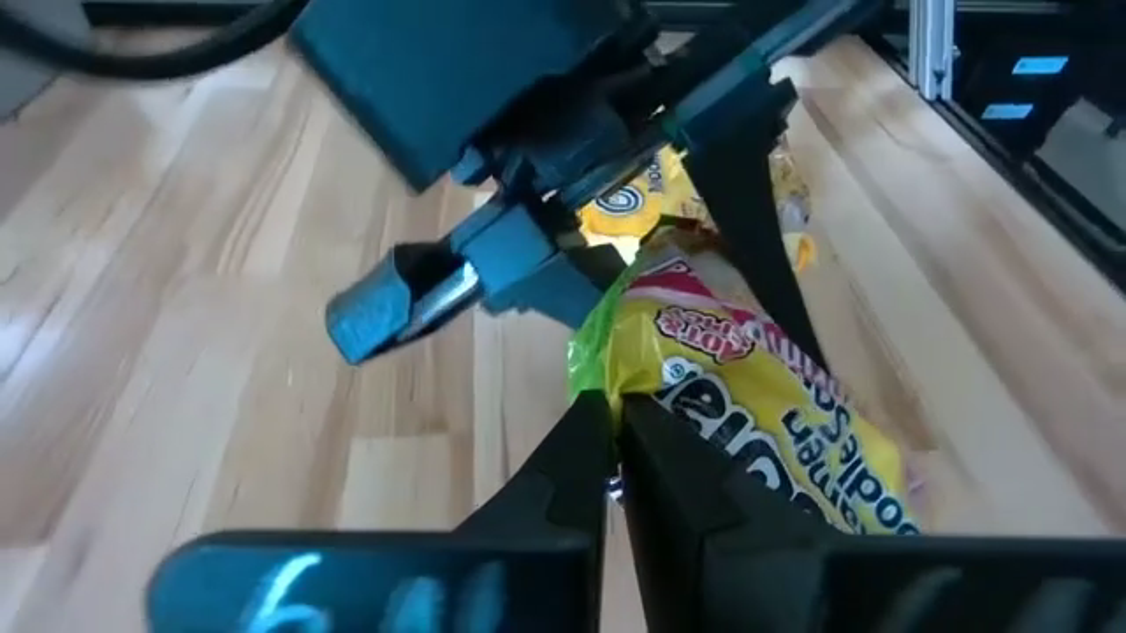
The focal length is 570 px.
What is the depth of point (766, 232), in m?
0.14
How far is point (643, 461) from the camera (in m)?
0.08
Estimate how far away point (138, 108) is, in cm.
34.3
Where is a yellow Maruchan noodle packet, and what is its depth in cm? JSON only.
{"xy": [678, 341], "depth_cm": 10.9}
